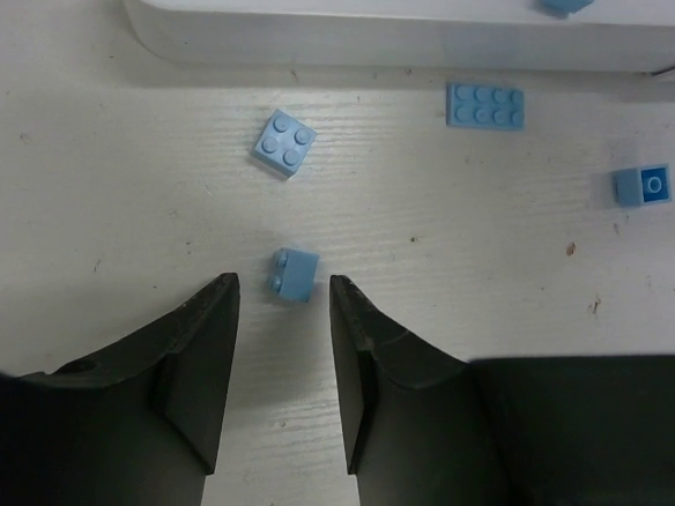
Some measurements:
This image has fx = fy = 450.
**To move the small blue brick at (494, 108) onto the spot of the light blue brick at (286, 141) by the shortest path, which way does it go in the image, right or left?**
left

**If the light blue brick at (286, 141) were stacked directly on top of the blue cube at (640, 185), which way would the light blue brick at (286, 141) have to shift sideways in the image: left or right?**
right

**If the image gets a direction arrow showing which way the blue cube at (640, 185) must move to reach the gripper, does it point right or left?**
left

**Would a small pan to the left move the small blue brick at (494, 108) closer to the edge of the picture?**
yes

